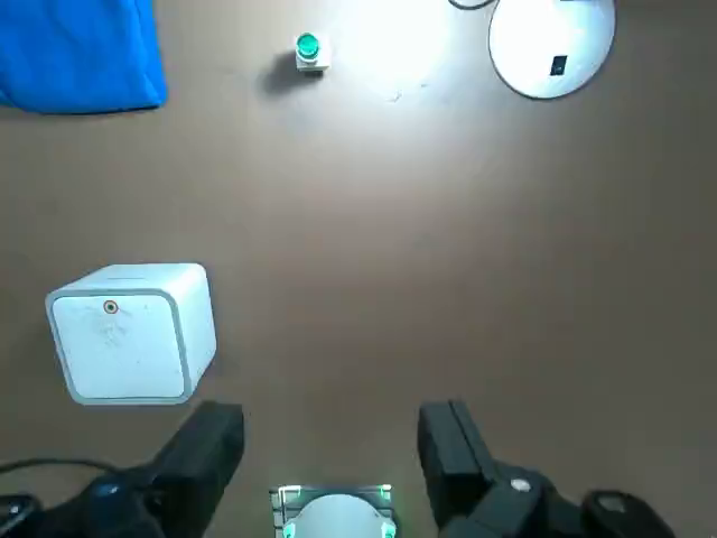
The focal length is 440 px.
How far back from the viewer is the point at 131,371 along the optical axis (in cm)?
50.2

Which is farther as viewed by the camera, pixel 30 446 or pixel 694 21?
pixel 30 446

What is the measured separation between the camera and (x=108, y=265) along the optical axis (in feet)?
1.926

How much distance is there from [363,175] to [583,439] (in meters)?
0.535

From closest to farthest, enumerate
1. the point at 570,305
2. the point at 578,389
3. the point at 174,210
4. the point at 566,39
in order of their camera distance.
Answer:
the point at 566,39 → the point at 174,210 → the point at 570,305 → the point at 578,389

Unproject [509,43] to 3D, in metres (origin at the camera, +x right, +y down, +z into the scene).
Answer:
(0.168, -0.264, 0.492)

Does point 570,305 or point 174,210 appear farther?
point 570,305

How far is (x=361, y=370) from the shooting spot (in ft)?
2.095

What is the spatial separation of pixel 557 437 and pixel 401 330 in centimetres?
31.3

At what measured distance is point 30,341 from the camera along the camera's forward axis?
2.046ft

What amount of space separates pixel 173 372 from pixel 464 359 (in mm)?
392

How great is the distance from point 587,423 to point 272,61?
2.239 ft

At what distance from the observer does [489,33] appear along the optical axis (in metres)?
0.495

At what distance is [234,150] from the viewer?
540 millimetres

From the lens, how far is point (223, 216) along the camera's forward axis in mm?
566

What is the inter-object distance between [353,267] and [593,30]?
1.292 feet

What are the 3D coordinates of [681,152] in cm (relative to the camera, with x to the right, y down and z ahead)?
(40.2, -15.2, 53.9)

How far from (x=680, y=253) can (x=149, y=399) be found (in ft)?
2.326

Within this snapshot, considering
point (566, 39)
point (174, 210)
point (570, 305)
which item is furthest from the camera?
point (570, 305)

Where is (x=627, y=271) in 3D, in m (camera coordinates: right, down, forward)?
(0.364, -0.003, 0.589)

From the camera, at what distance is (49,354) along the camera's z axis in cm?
63.0

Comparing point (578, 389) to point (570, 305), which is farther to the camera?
point (578, 389)

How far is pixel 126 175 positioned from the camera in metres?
0.549
